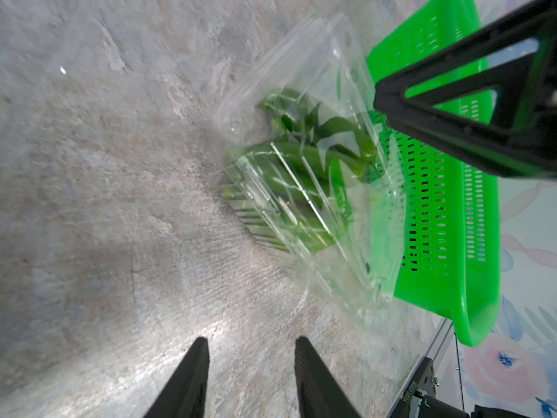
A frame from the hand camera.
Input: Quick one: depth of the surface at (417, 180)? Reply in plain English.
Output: Roughly 0.255 m.
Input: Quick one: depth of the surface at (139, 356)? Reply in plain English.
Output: Roughly 0.118 m.
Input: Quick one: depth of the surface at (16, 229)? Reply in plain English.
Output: Roughly 0.088 m.
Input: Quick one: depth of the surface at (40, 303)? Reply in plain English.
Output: Roughly 0.092 m.
